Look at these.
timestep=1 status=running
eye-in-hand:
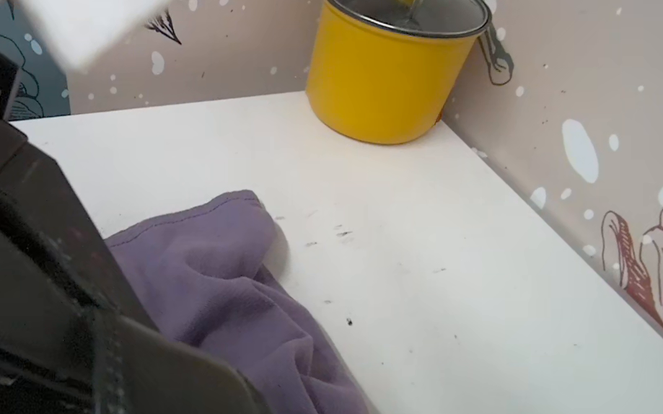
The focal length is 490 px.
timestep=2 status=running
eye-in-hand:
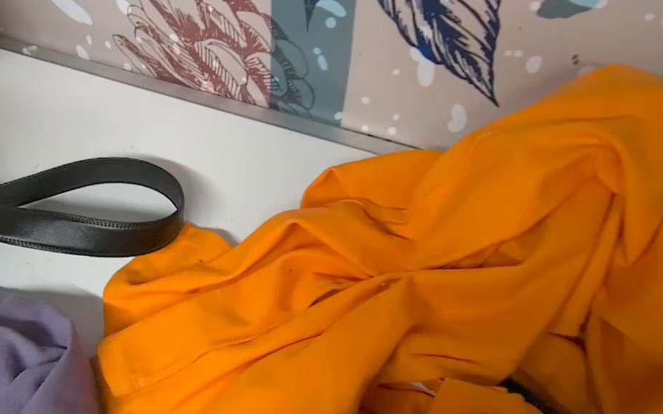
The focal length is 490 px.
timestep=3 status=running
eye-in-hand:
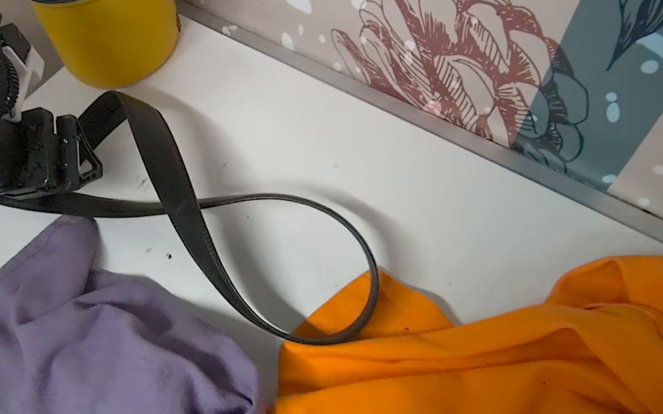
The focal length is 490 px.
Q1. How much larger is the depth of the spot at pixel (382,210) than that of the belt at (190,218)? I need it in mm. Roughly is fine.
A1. about 92 mm

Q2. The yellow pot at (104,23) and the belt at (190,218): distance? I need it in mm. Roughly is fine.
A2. about 262 mm

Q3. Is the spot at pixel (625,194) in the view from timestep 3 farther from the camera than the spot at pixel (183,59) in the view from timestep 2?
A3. no

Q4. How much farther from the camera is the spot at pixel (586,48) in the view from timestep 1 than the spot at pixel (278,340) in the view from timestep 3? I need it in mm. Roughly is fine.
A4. 174 mm

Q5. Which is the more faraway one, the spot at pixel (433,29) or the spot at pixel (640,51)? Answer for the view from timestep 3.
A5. the spot at pixel (433,29)

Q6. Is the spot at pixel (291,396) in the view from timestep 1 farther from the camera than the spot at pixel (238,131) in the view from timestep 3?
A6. no

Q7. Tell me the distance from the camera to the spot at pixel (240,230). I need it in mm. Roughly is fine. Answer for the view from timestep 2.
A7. about 480 mm

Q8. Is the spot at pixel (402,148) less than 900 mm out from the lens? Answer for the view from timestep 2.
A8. yes

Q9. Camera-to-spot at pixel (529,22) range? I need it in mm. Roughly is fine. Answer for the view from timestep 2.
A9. about 474 mm

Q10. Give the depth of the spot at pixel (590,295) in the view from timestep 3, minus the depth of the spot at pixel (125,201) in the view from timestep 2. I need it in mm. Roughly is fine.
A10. -78 mm

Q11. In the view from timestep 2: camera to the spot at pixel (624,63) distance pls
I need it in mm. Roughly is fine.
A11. about 476 mm

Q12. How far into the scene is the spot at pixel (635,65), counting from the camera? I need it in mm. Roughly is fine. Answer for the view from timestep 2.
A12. about 474 mm

